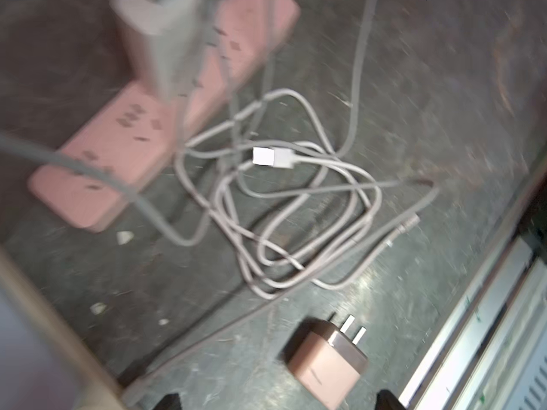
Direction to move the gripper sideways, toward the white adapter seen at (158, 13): left.
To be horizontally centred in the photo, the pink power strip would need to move right.
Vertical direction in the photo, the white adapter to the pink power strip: down.
